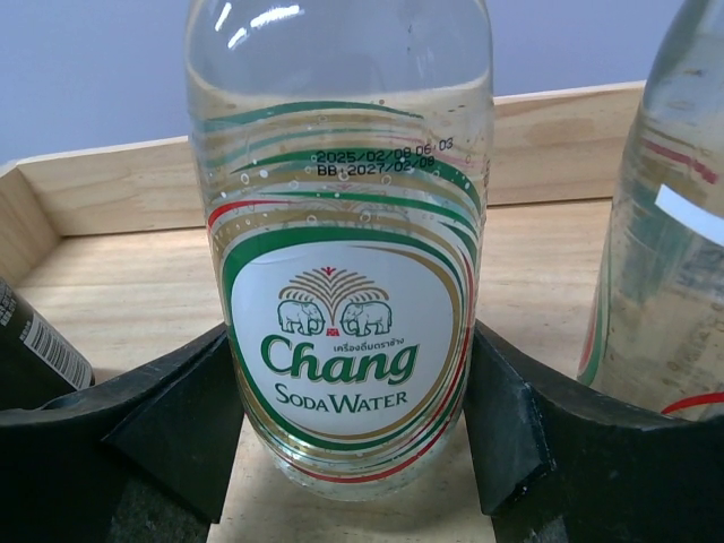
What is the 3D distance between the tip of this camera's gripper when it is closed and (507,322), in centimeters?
6.6

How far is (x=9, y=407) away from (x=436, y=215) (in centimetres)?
15.3

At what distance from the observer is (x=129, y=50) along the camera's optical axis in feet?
1.073

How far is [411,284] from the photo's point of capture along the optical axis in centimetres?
8.5

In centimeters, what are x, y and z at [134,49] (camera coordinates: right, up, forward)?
(-17.6, 16.3, 32.6)

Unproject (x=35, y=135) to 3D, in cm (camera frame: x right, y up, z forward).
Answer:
(-28.9, 11.5, 37.8)

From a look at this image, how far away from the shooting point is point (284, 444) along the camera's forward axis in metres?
0.098

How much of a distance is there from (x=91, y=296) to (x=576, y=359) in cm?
23.9

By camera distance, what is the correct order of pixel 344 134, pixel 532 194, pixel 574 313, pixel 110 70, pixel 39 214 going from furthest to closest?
pixel 110 70 > pixel 39 214 > pixel 532 194 > pixel 574 313 > pixel 344 134

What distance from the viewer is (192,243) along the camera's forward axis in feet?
0.860

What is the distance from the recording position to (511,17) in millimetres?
282

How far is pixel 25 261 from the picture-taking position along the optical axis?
266 millimetres

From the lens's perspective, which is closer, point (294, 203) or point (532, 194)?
point (294, 203)

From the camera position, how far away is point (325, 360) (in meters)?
0.087

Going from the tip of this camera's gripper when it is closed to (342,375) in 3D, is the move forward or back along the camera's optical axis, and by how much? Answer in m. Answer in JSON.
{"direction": "back", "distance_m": 0.061}

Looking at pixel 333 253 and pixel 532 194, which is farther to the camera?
pixel 532 194

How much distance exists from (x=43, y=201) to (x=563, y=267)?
0.305 m

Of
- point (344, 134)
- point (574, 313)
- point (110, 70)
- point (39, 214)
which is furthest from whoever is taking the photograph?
point (110, 70)

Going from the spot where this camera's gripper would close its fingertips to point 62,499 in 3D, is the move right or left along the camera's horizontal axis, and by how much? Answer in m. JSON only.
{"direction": "left", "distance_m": 0.026}

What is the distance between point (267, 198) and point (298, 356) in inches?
1.24

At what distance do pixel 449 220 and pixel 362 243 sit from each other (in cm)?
1.8

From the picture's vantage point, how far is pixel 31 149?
0.386 m

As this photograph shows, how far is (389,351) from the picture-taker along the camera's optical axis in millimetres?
88

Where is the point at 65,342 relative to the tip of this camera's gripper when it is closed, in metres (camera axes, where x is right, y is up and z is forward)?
(-0.113, -0.010, 0.020)

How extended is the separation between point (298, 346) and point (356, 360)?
0.039 feet

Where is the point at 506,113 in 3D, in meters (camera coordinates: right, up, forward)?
(0.065, 0.075, 0.214)

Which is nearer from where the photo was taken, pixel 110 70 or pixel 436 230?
pixel 436 230
